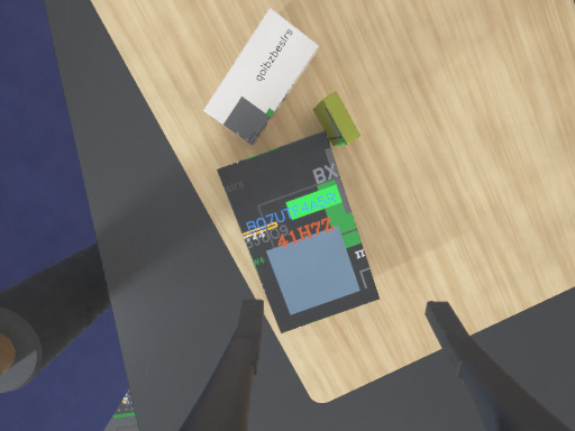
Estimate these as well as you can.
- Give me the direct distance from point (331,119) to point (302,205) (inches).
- 3 in.
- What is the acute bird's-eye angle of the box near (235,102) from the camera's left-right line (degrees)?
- 55 degrees.
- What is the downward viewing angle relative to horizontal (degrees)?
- 79 degrees.
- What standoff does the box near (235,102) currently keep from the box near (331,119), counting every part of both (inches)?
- 1 in.
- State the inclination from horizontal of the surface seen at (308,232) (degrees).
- 0 degrees.
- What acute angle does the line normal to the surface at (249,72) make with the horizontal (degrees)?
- 90 degrees.
